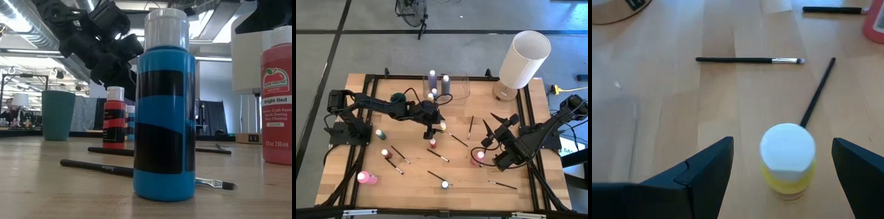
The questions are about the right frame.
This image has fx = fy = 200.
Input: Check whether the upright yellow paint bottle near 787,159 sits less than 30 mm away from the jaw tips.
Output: yep
